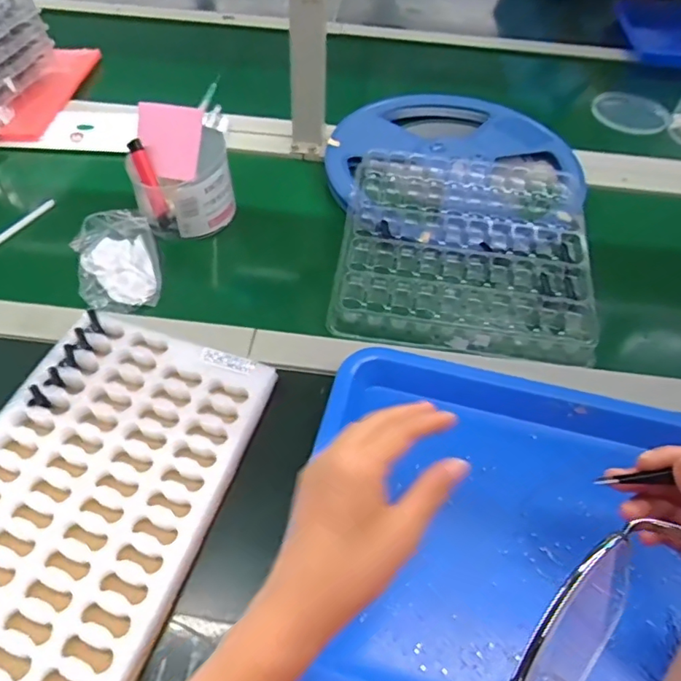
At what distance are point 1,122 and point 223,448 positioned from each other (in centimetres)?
57.1

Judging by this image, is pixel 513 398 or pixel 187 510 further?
pixel 513 398

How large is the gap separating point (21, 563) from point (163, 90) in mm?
901

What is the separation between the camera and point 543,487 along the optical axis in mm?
436

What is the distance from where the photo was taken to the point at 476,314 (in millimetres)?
529

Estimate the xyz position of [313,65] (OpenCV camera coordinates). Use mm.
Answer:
(-32, -323, 643)

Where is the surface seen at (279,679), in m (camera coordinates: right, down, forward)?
(-0.028, 0.158, 0.255)

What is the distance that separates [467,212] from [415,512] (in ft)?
1.330

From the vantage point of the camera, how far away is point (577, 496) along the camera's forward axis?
0.429 meters

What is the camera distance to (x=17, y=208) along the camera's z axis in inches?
29.35

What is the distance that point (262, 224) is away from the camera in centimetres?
84.3

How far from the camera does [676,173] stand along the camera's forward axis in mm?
759

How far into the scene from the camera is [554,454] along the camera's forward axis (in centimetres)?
45.4

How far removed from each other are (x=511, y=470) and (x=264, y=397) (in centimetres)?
21.1

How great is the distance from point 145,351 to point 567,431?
0.369 metres

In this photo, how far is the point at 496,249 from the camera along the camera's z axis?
574 mm

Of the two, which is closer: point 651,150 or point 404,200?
point 404,200

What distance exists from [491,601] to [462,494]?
3.01 inches

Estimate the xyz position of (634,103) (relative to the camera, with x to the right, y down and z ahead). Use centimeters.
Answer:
(46.2, -37.2, 85.7)

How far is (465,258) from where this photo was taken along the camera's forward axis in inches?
22.24

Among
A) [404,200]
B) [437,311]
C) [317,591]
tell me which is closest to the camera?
[317,591]

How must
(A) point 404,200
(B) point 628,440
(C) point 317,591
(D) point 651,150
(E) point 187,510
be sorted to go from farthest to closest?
(D) point 651,150
(A) point 404,200
(B) point 628,440
(E) point 187,510
(C) point 317,591
